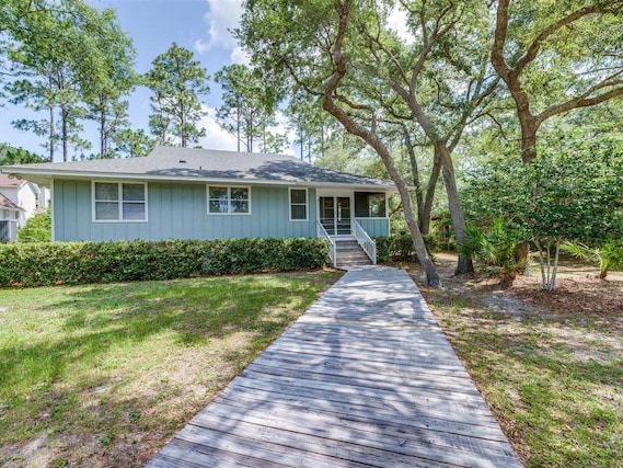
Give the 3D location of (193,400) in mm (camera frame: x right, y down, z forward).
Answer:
(-1050, 1469, 2521)

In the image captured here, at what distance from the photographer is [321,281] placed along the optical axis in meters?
8.13

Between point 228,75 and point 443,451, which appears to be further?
point 228,75

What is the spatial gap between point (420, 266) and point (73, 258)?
36.2 feet

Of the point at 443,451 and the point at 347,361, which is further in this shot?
the point at 347,361

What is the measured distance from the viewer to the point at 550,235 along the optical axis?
19.5 feet

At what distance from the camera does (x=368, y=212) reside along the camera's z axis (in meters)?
14.3

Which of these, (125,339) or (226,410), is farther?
(125,339)

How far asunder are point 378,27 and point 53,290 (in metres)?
12.3

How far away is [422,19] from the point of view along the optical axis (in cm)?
915

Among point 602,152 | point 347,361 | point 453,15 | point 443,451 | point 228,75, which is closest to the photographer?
point 443,451

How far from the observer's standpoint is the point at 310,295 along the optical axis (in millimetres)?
6464

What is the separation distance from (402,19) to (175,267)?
11590mm

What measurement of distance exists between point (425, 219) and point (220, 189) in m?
12.3

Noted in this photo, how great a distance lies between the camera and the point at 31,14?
11190mm

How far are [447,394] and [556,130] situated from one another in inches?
539

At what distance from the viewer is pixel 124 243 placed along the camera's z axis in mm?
8294

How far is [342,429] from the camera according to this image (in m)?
2.11

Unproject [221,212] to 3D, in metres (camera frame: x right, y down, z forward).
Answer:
(-3.47, -0.84, 11.00)

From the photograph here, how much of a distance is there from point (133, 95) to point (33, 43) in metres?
10.9

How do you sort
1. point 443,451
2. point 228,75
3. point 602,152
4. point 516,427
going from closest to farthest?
point 443,451 → point 516,427 → point 602,152 → point 228,75

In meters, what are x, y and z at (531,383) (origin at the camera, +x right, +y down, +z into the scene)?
(2.12, 1.44, 2.94)

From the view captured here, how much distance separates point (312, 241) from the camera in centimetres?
1029
